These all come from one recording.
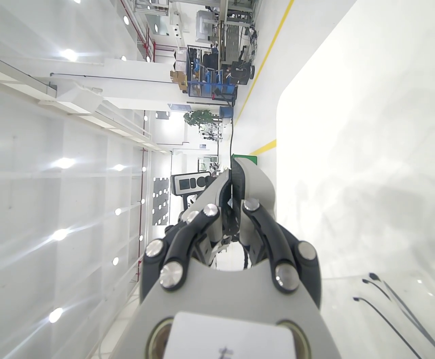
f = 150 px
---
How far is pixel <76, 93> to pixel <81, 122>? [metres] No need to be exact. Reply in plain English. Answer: A straight line from pixel <76, 93> to pixel <81, 122> would be 0.9 m long.
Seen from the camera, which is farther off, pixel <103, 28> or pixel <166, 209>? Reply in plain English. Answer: In terms of distance to the camera, between pixel <103, 28> and pixel <166, 209> the larger belongs to pixel <166, 209>.
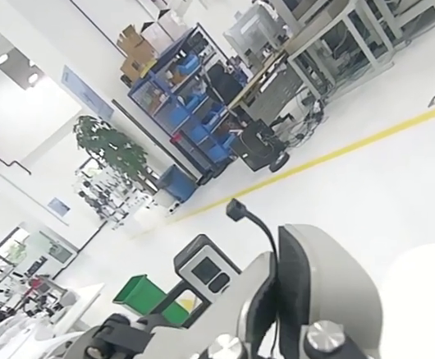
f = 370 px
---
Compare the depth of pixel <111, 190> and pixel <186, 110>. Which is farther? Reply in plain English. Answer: Of pixel <111, 190> and pixel <186, 110>, the one farther from the camera is pixel <111, 190>.
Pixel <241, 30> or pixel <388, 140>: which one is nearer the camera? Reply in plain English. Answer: The nearer to the camera, of pixel <241, 30> and pixel <388, 140>, is pixel <388, 140>.
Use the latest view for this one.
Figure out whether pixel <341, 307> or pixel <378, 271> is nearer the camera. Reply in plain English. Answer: Between pixel <378, 271> and pixel <341, 307>, the lens is nearest to pixel <341, 307>.
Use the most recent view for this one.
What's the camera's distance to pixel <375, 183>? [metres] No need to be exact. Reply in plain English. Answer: The z-distance from the camera to pixel <375, 183> is 2.1 m.
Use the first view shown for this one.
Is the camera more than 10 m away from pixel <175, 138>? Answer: No.
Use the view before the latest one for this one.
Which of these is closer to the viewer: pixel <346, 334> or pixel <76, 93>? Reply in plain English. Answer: Comparing pixel <346, 334> and pixel <76, 93>, the smaller distance from the camera belongs to pixel <346, 334>.
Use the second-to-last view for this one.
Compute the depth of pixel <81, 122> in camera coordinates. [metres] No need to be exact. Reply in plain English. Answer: The depth of pixel <81, 122> is 4.3 m.
